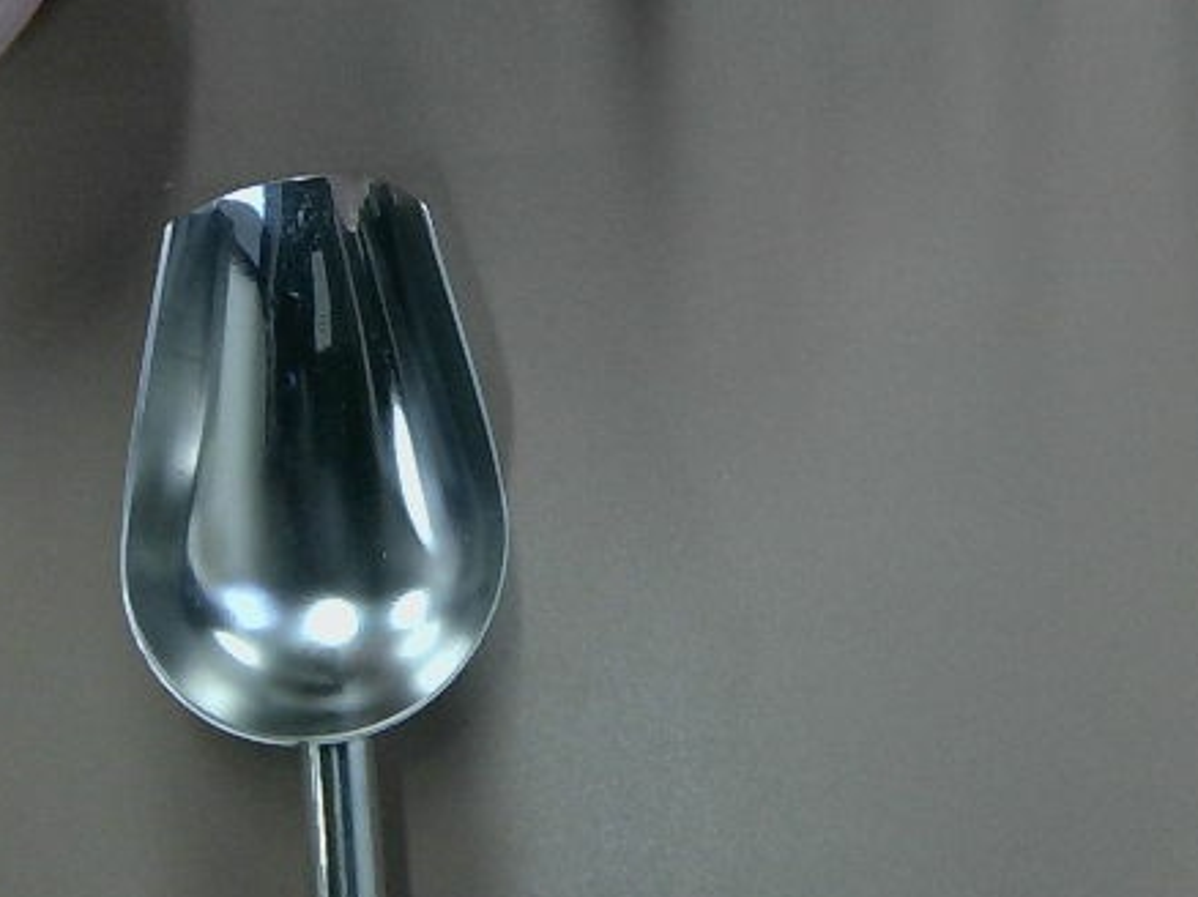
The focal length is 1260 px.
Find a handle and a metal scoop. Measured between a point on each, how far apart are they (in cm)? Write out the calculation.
Handle: at (337, 769), depth ≈ 31.8 cm
Metal scoop: at (313, 529), depth ≈ 33.4 cm
Difference across the image ≈ 5.9 cm
Depth difference = 33.4 - 31.8 = 1.6 cm
Total distance = sqrt(difference across the image^2 + depth difference^2) = sqrt(5.9^2 + 1.6^2) = 6.1 cm
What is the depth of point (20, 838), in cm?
36.1
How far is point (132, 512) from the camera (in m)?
0.327
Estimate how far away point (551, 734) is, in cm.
36.5
